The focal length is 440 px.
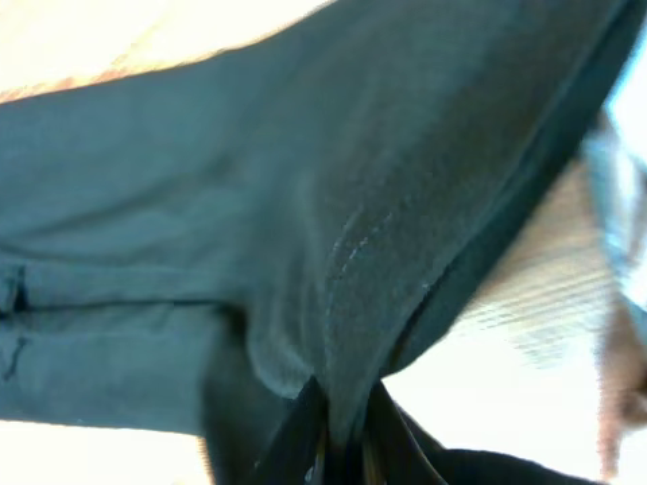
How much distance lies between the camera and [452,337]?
22.6cm

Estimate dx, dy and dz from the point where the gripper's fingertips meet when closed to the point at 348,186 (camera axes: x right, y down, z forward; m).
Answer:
(0.009, -0.063, 0.130)

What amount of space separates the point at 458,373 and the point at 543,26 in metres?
0.170

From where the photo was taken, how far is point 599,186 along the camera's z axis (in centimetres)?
18.2

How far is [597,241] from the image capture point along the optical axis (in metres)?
0.188

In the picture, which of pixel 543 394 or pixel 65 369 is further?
pixel 65 369

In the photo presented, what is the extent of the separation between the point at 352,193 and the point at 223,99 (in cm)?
8.7

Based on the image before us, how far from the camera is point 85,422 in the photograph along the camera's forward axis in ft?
1.138

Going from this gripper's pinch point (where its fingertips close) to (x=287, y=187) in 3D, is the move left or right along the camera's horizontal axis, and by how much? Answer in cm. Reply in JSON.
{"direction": "left", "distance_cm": 2.3}

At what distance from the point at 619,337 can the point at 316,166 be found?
16.8cm

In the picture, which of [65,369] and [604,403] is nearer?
[604,403]

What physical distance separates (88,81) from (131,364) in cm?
18.9

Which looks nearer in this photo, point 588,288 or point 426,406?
point 588,288

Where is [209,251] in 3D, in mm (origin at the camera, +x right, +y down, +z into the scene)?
(-68, 5, 268)

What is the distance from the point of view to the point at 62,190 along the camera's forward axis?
11.47 inches

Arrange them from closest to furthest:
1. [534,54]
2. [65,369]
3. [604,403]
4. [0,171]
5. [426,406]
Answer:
1. [534,54]
2. [604,403]
3. [426,406]
4. [0,171]
5. [65,369]

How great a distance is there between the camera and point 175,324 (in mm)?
291

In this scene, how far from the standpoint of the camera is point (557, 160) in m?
0.186

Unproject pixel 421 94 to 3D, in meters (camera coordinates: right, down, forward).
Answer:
(0.046, -0.069, 0.201)

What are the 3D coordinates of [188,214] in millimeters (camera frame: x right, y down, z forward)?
(-80, -16, 263)

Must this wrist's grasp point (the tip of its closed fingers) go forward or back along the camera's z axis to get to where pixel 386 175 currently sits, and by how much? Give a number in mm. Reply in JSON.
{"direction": "forward", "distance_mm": 121}

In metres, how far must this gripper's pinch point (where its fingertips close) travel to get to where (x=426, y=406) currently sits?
0.167

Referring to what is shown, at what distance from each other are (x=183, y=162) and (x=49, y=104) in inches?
4.02

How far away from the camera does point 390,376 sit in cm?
24.5

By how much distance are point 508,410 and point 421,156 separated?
0.459 ft

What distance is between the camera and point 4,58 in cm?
28.5

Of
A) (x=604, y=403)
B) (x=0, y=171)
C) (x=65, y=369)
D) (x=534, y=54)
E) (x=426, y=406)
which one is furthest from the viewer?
(x=65, y=369)
